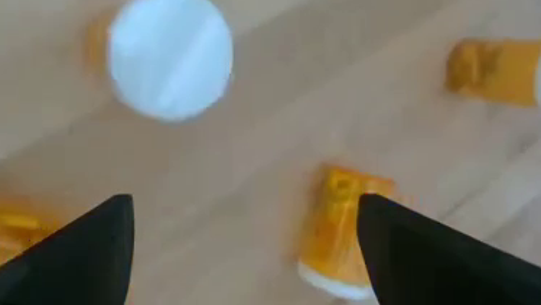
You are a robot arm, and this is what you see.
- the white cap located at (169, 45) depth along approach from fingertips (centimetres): 6.1
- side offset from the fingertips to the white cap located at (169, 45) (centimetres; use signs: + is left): 2.3
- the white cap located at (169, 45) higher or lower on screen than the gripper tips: higher
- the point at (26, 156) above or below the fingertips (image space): above
